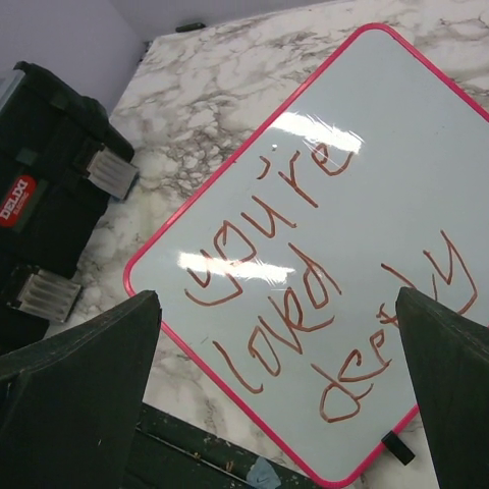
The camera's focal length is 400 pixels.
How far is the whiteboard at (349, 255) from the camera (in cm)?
36.4
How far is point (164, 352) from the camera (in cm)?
52.0
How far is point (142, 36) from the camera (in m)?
0.94
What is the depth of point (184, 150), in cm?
68.6
